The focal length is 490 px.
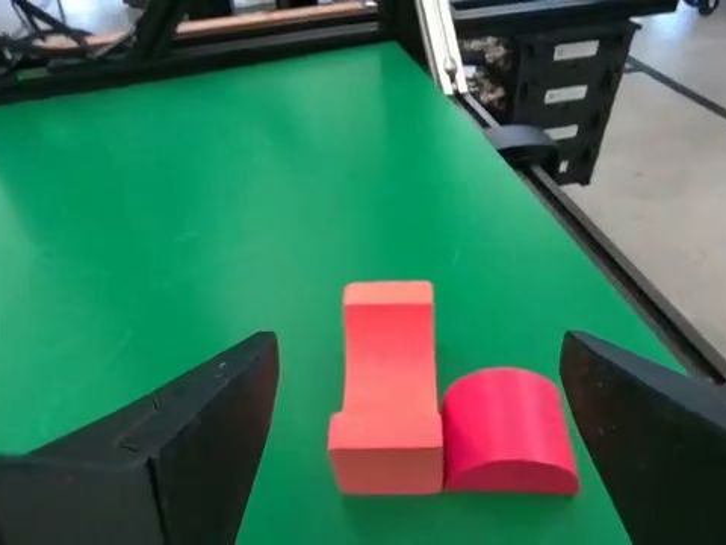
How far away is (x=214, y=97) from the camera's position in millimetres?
375

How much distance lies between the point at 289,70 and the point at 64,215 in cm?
22.0

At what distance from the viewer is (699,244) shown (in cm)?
134.7

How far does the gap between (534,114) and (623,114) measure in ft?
5.808

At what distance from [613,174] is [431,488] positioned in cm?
175.5

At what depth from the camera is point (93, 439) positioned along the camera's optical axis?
62mm

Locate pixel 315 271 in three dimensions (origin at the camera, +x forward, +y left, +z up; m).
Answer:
(0.219, 0.021, 0.000)

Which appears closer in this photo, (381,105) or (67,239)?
(67,239)

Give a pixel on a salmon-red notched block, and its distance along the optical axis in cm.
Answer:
(387, 386), 14.4 cm

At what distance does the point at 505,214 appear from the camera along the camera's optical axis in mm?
238

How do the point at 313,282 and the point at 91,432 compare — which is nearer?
the point at 91,432

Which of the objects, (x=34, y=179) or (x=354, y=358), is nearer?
(x=354, y=358)

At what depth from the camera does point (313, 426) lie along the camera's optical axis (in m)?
0.162

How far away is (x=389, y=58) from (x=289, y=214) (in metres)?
0.226

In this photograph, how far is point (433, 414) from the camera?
0.135 m

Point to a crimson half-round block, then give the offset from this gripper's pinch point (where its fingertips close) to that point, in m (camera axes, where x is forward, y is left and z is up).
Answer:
(507,435), offset (0.022, -0.027, -0.024)

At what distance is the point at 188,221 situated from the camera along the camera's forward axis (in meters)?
0.257

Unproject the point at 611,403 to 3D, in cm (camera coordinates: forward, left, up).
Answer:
(8.6, -4.5, -2.3)

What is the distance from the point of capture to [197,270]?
0.743 feet
